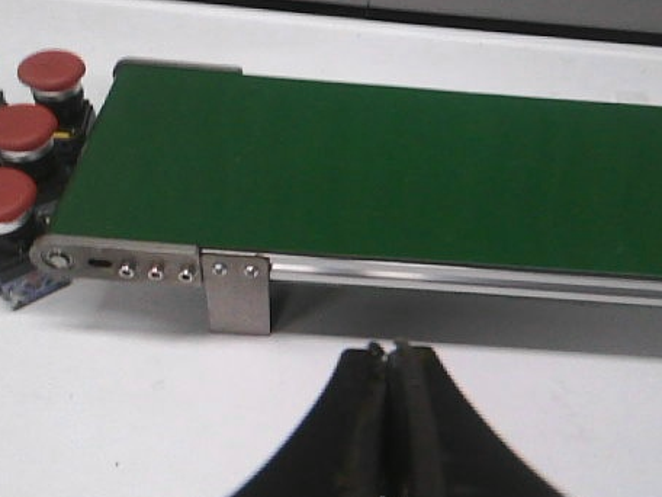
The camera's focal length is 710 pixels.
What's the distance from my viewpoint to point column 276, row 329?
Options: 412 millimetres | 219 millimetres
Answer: 412 millimetres
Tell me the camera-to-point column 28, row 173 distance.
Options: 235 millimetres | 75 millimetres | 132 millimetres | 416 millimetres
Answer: 416 millimetres
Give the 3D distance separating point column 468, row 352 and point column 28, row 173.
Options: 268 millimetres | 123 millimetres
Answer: 268 millimetres
